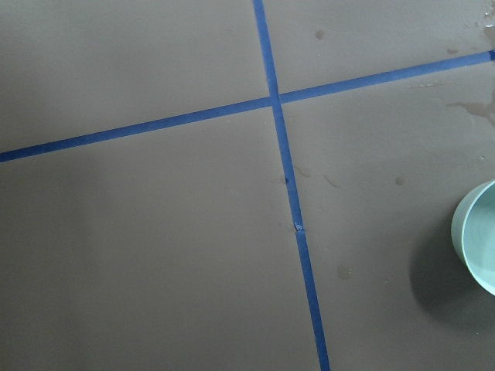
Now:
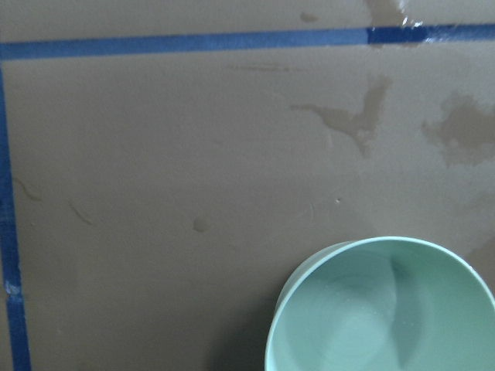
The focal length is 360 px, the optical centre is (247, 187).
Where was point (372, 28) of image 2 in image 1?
[492, 51]
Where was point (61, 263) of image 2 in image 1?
[323, 210]
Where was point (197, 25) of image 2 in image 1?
[386, 66]
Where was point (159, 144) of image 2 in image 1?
[371, 137]
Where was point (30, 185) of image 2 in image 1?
[303, 169]
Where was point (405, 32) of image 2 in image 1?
out of view
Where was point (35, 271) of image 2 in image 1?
[309, 216]
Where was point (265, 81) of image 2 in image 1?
[429, 92]
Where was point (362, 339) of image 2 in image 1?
out of view
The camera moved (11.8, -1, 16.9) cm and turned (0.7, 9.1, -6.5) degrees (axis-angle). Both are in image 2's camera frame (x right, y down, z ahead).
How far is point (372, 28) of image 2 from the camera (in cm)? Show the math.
Match in image 1: (492, 51)
Lens distortion: small
With the camera's turn undone = (492, 51) rotated by (-0.7, -9.1, 6.5) degrees = (427, 91)
Parallax in y = 91 - 28 = 63 px
Pixels from centre = 91 - 187 = -96 px
Depth = (focal length * move down - pixels from centre * move ahead) / parallax = (360 * (-1) - (-96) * 16.9) / 63 = (-360 - (-1622.4)) / 63 = 1262.4 / 63 = 20.0 cm
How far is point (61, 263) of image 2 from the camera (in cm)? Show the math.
Match in image 1: (323, 210)
Lens distortion: small
With the camera's turn undone = (323, 210) rotated by (-0.7, -9.1, 6.5) degrees = (262, 219)
Parallax in x = 262 - 61 = 201 px
Pixels from centre = 262 - 247 = 15 px
Depth = (focal length * move right - pixels from centre * move ahead) / parallax = (360 * 11.8 - 15 * 16.9) / 201 = (4248 - 253.5) / 201 = 3994.5 / 201 = 19.9 cm
